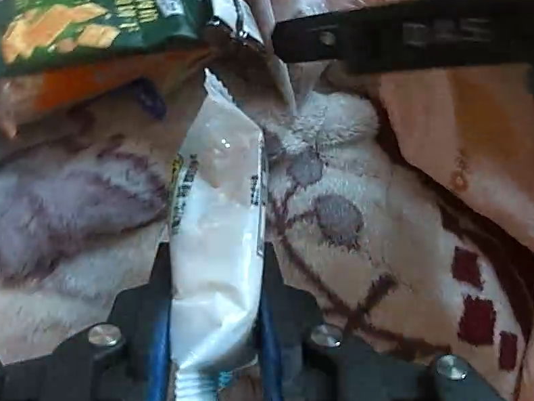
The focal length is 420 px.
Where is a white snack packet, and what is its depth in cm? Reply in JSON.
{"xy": [220, 175], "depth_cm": 10.8}
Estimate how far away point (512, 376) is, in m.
0.16
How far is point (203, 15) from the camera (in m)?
0.16
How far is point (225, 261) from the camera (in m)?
0.09
